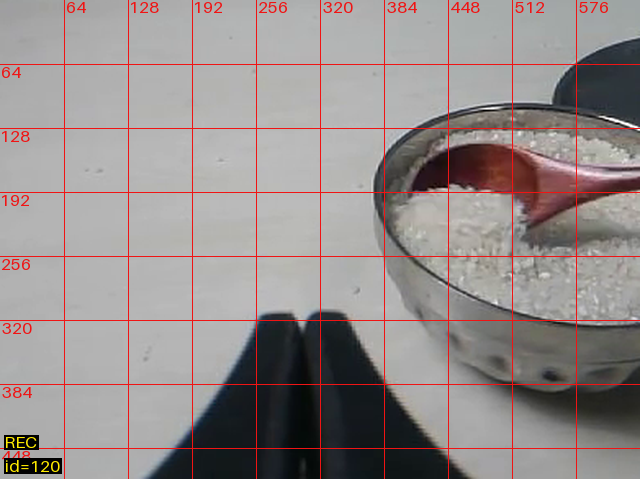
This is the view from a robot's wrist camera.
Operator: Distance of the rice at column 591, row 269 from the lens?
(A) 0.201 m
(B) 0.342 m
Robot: B
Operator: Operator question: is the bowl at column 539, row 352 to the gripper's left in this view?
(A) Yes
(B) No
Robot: B
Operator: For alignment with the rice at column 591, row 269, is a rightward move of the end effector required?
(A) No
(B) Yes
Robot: B
